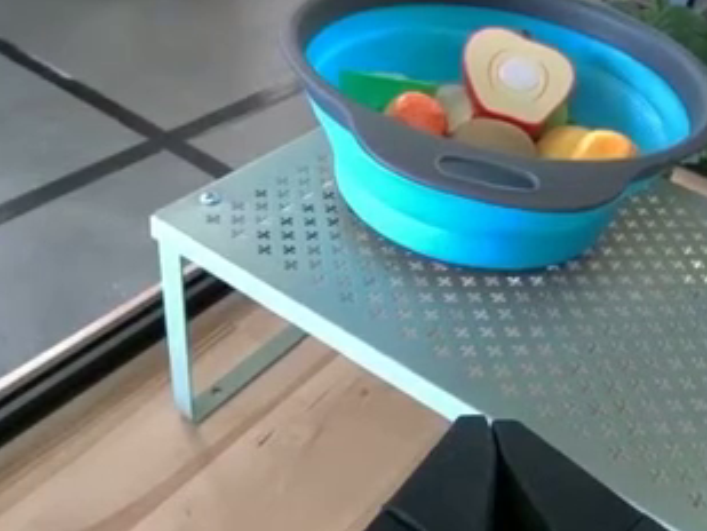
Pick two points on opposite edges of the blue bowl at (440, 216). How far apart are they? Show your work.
Real size ≈ 14.7 cm
Edge pixels: (299, 75), (670, 168)
Size in the image = √((670 - 299)² + (168 - 75)²) = 382 px
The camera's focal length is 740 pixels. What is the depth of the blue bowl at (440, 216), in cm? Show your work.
Depth = focal length · real size / size in the image = 740 · 14.7 / 382 = 28.5 cm
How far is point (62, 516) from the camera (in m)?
0.392
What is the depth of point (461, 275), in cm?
34.0
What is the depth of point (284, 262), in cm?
33.1
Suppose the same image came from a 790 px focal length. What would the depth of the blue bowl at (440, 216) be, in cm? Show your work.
Depth = focal length · real size / size in the image = 790 · 14.7 / 382 = 30.4 cm
